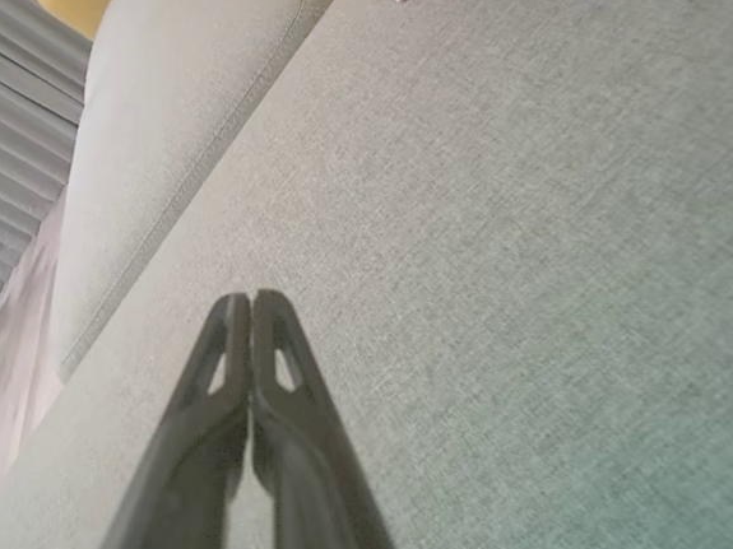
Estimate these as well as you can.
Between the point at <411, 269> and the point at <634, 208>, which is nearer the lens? point at <634, 208>
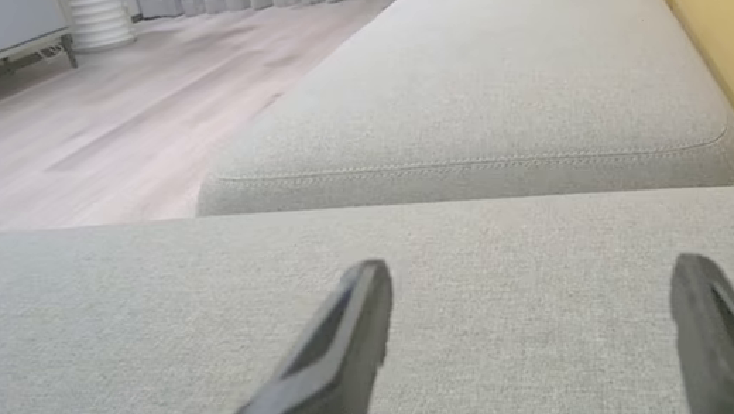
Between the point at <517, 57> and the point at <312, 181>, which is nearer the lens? point at <312, 181>
